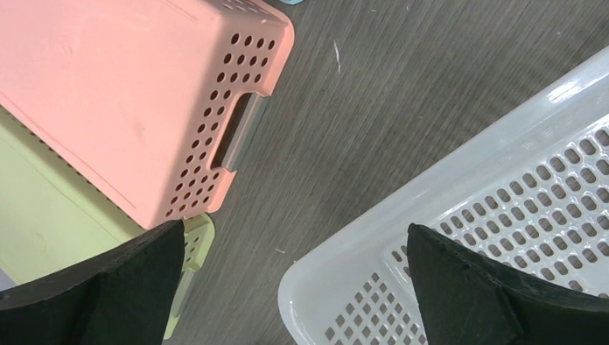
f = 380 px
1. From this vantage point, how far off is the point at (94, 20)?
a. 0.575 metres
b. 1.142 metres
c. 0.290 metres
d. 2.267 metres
c
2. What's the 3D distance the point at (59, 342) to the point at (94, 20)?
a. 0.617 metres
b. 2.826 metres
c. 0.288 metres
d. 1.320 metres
c
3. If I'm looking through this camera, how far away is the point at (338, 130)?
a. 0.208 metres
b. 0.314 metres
b
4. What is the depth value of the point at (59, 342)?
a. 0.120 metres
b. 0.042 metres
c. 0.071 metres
c
